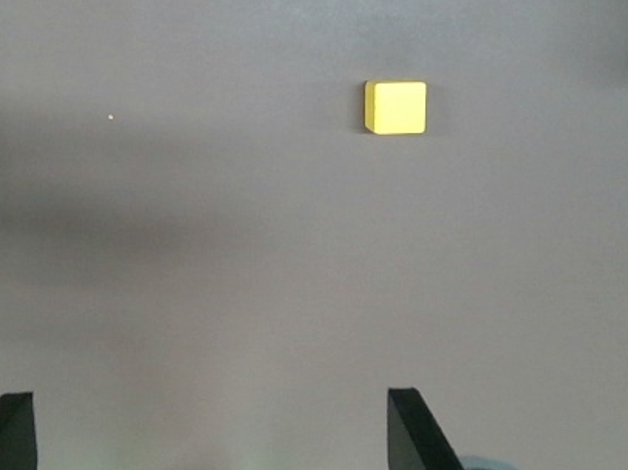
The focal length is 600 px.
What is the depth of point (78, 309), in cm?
67.3
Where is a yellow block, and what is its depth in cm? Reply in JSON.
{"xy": [393, 102], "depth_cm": 58.0}
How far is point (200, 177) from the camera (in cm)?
64.0
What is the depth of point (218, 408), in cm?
70.1
